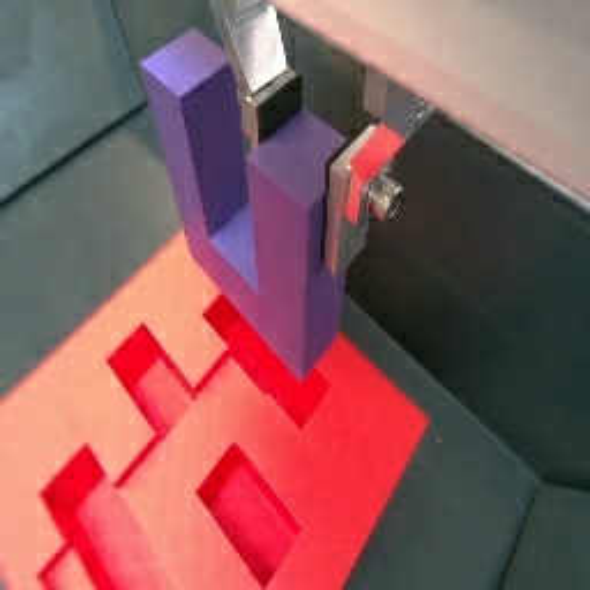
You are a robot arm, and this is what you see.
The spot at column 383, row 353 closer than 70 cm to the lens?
yes
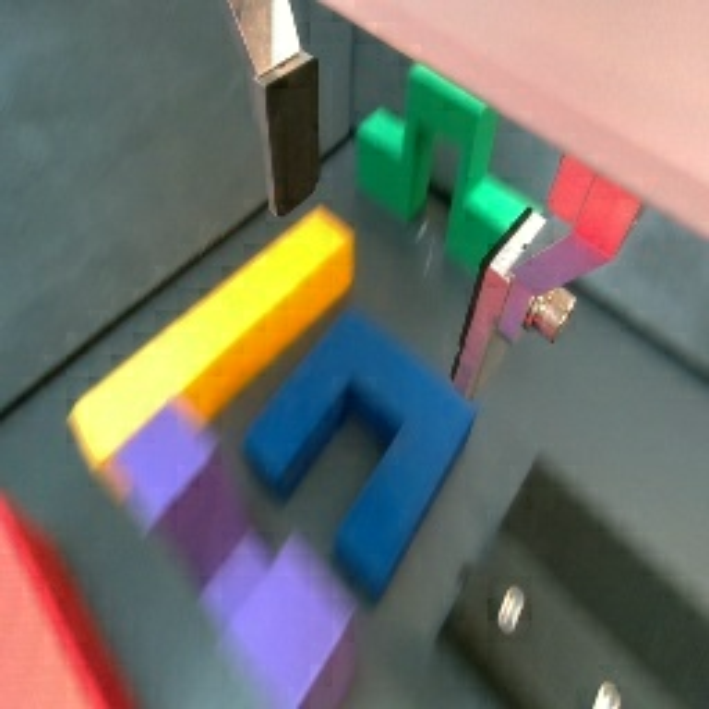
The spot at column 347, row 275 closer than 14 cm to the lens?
no
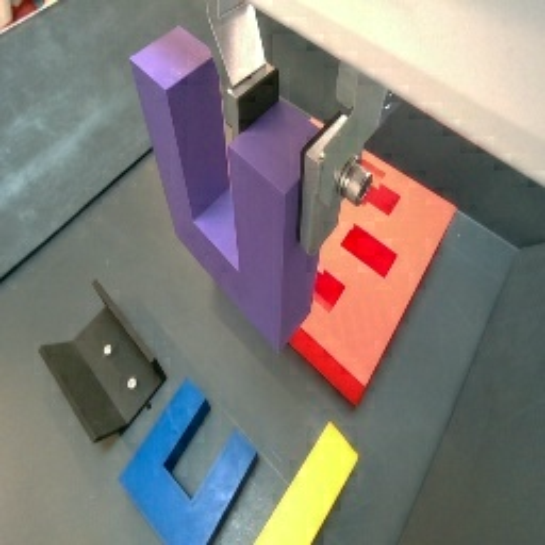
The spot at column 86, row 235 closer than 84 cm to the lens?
yes
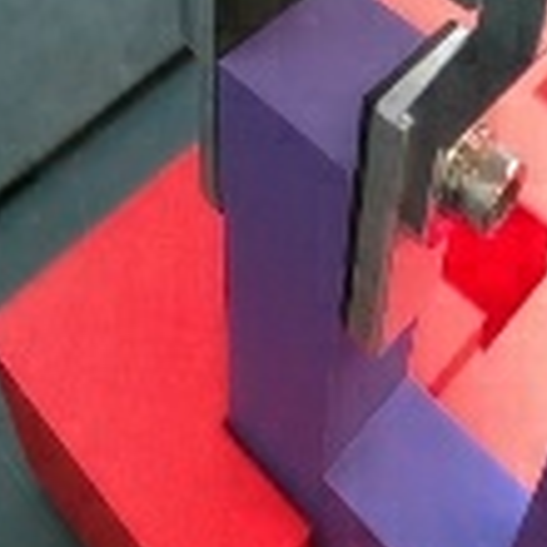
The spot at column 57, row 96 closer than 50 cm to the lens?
yes
